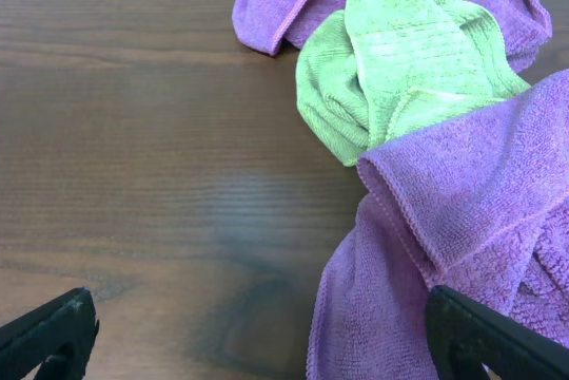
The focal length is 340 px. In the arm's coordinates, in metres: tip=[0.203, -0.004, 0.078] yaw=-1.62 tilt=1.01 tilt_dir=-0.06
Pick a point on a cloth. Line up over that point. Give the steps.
Cloth: at (401, 67)
Going straight down, the gripper lands at: (254, 356)
Offset right in the image ≈ 0.091 m
Offset up in the image ≈ 0.159 m
Image right, in the arm's axes = (cos(yaw), sin(yaw)) = (cos(-1.62), sin(-1.62)) = (-0.049, -0.999)
Image up, in the arm's axes = (-sin(yaw), cos(yaw)) = (0.999, -0.049)
Move = offset right × image right + offset up × image up = 0.091 × (-0.049, -0.999) + 0.159 × (0.999, -0.049) = (0.154, -0.099) m
Goal = tip + move = (0.203, -0.004) + (0.154, -0.099) = (0.357, -0.103) m
Distance to move = √(0.154² + (-0.099)²) = 0.183 m
Lined up before the move (within 0.02 m)? 0.183 ≥ 0.02, so no
